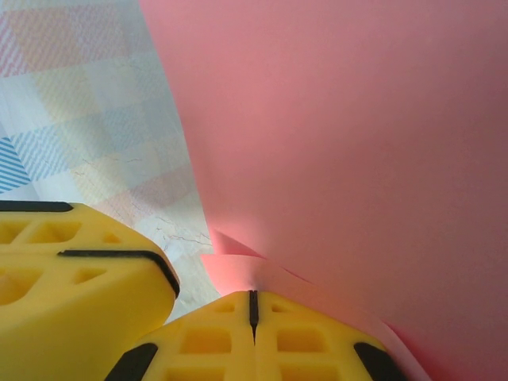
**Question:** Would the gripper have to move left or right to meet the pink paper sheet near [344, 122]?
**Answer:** From what I can see, right.

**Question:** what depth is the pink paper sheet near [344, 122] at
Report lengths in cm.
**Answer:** Its depth is about 4.9 cm.

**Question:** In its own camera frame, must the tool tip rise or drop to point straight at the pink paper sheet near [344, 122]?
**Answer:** Needs to go up.

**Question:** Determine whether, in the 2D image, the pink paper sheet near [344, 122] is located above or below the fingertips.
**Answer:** In the 2D image, the pink paper sheet near [344, 122] is above the fingertips.

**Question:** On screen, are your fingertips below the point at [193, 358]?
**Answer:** No.

